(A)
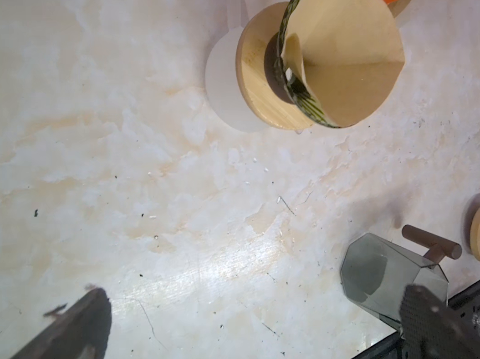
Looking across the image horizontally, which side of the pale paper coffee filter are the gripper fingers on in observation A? left
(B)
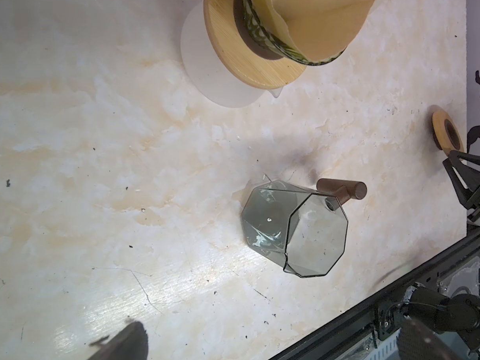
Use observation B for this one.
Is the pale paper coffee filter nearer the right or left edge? right
